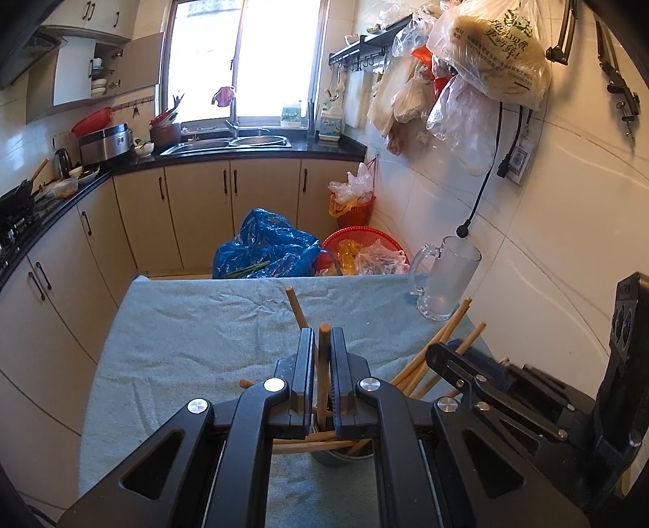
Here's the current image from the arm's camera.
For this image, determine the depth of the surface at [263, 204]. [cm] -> about 129.7 cm
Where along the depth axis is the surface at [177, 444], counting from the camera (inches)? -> about 2.0 in
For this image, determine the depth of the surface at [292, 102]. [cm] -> about 144.8 cm
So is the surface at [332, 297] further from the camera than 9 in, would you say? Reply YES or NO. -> YES
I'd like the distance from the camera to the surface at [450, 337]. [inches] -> about 16.4 in
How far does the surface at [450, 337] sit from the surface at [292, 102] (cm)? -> about 171.5 cm
